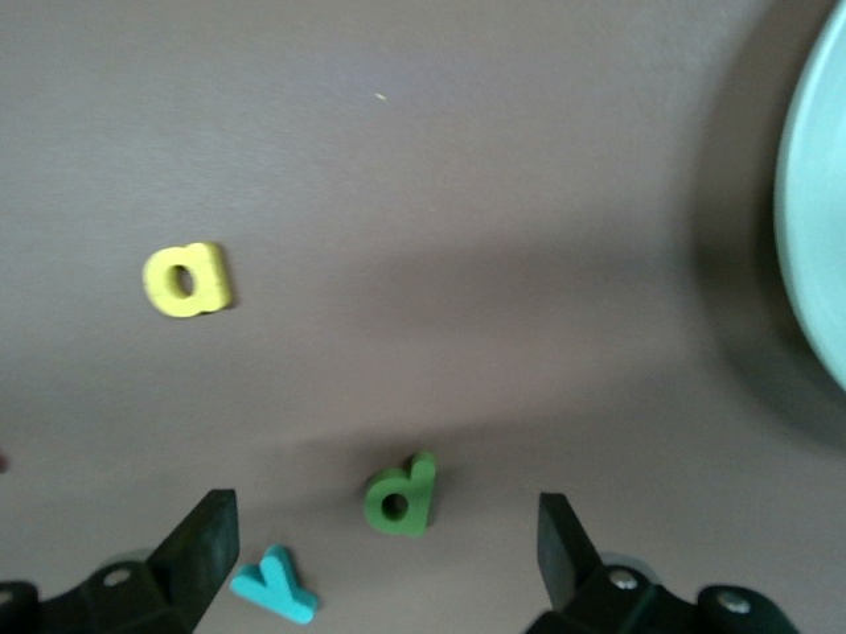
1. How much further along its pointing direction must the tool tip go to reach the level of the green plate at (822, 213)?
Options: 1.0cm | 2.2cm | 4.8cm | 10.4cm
1.0cm
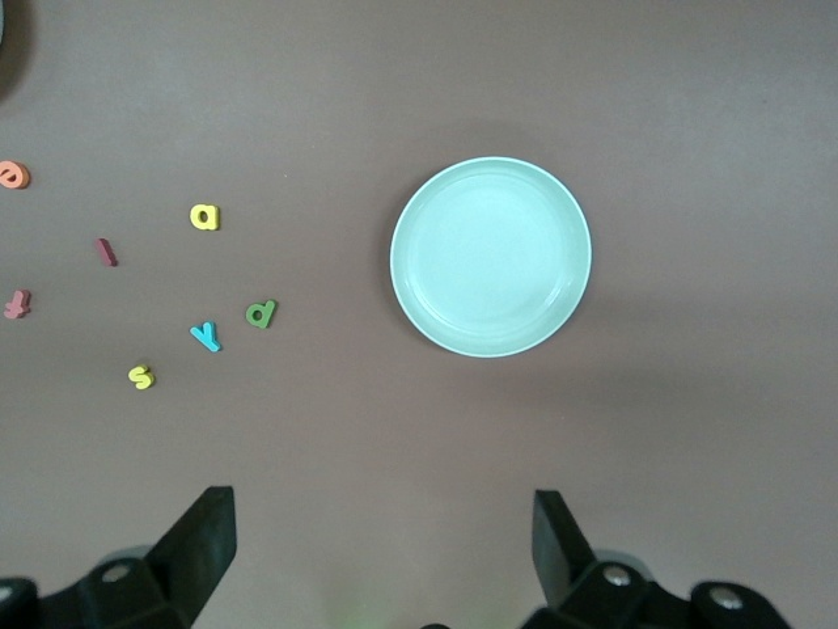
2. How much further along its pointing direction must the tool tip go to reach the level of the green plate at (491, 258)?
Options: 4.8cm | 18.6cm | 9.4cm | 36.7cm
36.7cm
